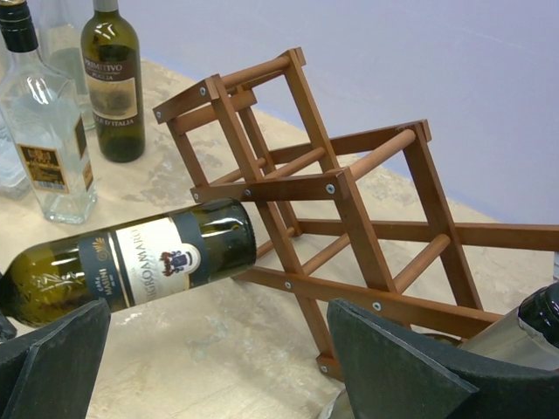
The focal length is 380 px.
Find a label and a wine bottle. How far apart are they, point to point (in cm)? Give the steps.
Label: at (41, 159), depth ~ 42.8 cm
Wine bottle: at (139, 261), depth ~ 30.8 cm
Gap in the image plane ~ 17.1 cm
Depth gap = 42.8 - 30.8 = 12.0 cm
Total distance = sqrt(gap in the image plane**2 + depth gap**2) = sqrt(17.1**2 + 12.0**2) = 20.9 cm
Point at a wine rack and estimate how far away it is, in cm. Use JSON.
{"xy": [218, 100], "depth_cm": 35.5}
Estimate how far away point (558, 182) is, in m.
0.539
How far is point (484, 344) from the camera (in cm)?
18.2
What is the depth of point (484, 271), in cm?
53.8
